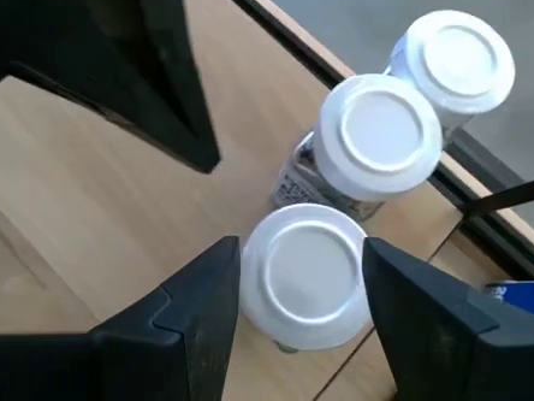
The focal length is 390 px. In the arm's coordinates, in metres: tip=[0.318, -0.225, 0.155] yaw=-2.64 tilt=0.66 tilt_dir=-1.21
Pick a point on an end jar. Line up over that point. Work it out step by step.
End jar: at (304, 272)
Where the gripper would land: (295, 257)
Error right in the picture ≈ 0.003 m
Error up in the picture ≈ -0.004 m
Picture right, in the arm's axes = (cos(yaw), sin(yaw)) = (cos(-2.64), sin(-2.64)) = (-0.877, -0.481)
Picture up, in the arm's axes = (-sin(yaw), cos(yaw)) = (0.481, -0.877)
Move = error right · picture right + error up · picture up = 0.003 · (-0.877, -0.481) + (-0.004) · (0.481, -0.877) = (-0.005, 0.002) m
Target = tip + move = (0.318, -0.225) + (-0.005, 0.002) = (0.313, -0.223) m
Length of the move = √((-0.005)² + 0.002²) = 0.005 m
Lined up to begin with (within 0.02 m)? 0.005 < 0.02, so yes
